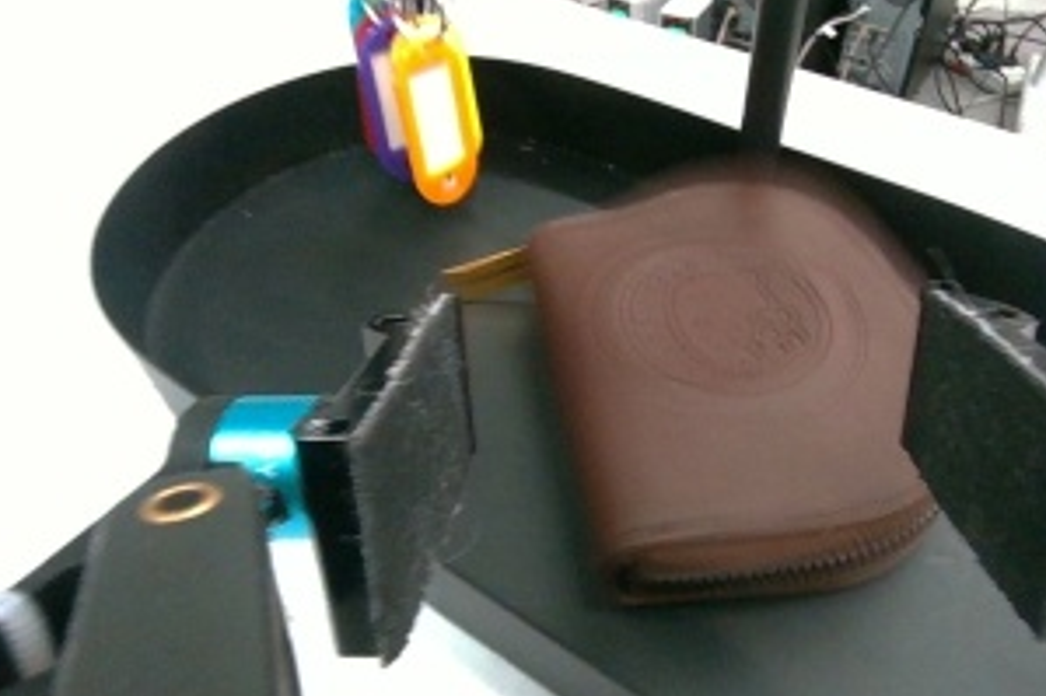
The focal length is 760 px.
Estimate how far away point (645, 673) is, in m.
0.147
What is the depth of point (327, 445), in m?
0.073
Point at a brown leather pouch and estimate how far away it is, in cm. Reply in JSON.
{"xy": [729, 292], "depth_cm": 17.8}
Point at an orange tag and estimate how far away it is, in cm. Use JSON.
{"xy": [432, 82], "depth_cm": 20.4}
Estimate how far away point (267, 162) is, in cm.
25.0
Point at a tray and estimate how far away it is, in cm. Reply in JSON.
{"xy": [879, 694], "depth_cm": 14.5}
